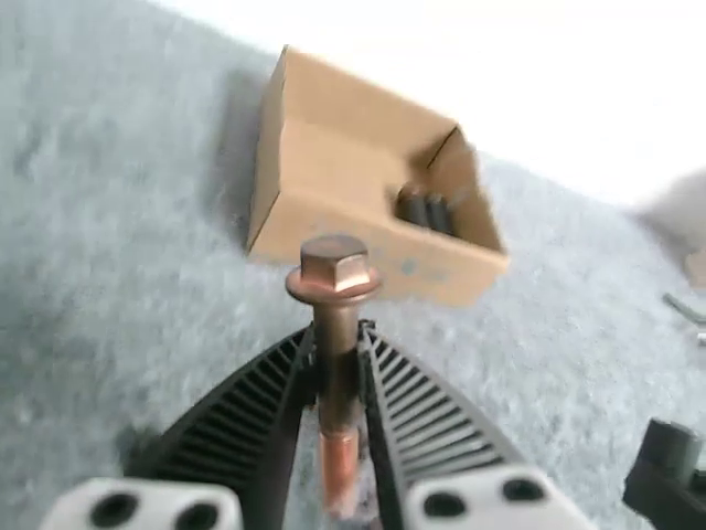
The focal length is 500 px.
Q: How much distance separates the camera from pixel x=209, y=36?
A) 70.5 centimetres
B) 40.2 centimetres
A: B) 40.2 centimetres
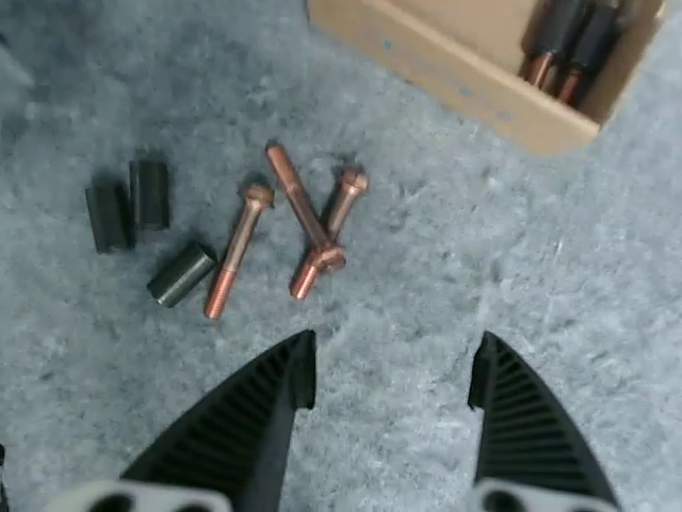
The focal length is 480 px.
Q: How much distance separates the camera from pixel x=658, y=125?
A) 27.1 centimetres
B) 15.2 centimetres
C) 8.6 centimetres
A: A) 27.1 centimetres
